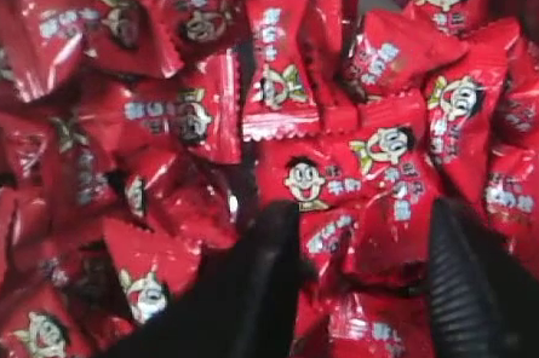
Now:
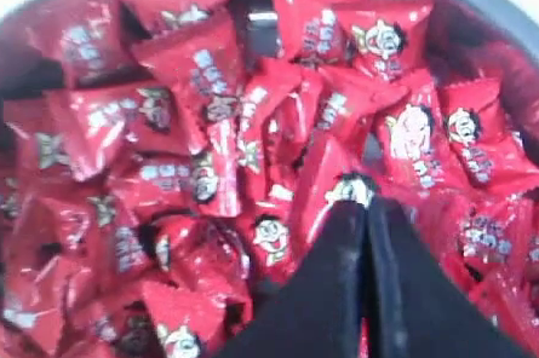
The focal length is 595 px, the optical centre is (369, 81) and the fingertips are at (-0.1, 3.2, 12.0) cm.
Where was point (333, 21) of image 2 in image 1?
out of view
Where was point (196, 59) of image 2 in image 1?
out of view
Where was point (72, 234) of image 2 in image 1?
[25, 158]
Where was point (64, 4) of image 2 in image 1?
out of view
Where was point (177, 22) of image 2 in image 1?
out of view
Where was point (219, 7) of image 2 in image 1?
out of view
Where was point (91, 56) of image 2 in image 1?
out of view
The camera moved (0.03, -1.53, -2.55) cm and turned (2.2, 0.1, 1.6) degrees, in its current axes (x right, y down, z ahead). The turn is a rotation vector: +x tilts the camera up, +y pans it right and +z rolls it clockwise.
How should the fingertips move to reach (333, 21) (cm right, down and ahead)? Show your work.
Match in image 1: out of view, so can't triangulate
Estimated depth: about 17.5 cm
Right of the camera = (x - centre x) * depth / focal length = (333 - 369) * 17.5 / 595 = -1.1 cm
Down from the camera = (y - centre y) * depth / focal length = (21 - 81) * 17.5 / 595 = -1.8 cm
Offset = (right, down, depth) - fingertips = (-1.1, -1.8, 17.5) - (-0.1, 3.2, 12.0) = (-1.0, -5.0, 5.5) cm
Between the fingers? no
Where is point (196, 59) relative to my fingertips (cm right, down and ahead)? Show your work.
Match in image 1: out of view, so can't triangulate
Estimated depth: about 17.0 cm
Right of the camera = (x - centre x) * depth / focal length = (196 - 369) * 17.0 / 595 = -4.9 cm
Down from the camera = (y - centre y) * depth / focal length = (59 - 81) * 17.0 / 595 = -0.6 cm
Offset = (right, down, depth) - fingertips = (-4.9, -0.6, 17.0) - (-0.1, 3.2, 12.0) = (-4.8, -3.8, 5.0) cm
Between the fingers? no
